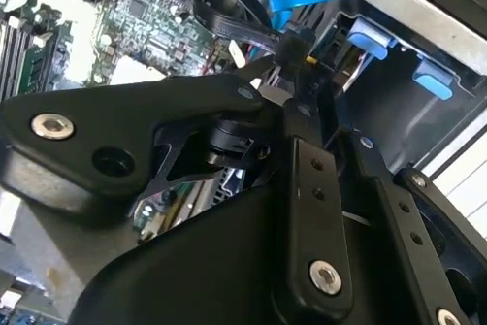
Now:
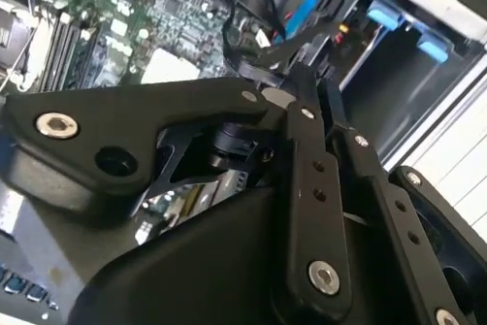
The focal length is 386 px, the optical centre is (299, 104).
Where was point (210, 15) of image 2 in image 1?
[179, 19]
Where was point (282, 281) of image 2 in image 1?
on the gripper
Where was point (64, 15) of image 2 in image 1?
[12, 18]
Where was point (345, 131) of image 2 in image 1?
on the gripper
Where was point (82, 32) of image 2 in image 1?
[35, 38]
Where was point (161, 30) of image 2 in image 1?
[126, 35]
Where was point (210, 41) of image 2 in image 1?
[181, 48]
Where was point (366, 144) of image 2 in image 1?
on the gripper
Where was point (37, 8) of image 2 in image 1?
out of view
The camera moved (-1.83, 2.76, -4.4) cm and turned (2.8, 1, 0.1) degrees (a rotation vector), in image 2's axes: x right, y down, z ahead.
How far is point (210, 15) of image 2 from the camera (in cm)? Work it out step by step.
In image 1: (179, 19)
Lens distortion: small
Without the rotation = (179, 19) rotated by (-2.8, -1, -0.1) degrees = (173, 38)
Disparity in x = 173 − 210 = -37 px
Pixels from centre = 173 − 299 = -126 px
Depth = (focal length × move right − pixels from centre × move ahead) / disparity = (386 × (-1.83) − (-126) × (-4.4)) / (-37) = (-706.38 − 554.4) / (-37) = -1260.78 / (-37) = 34.1 cm
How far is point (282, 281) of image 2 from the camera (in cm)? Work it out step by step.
In image 1: it moves with the camera, so can't triangulate
Estimated depth ≈ 6.3 cm
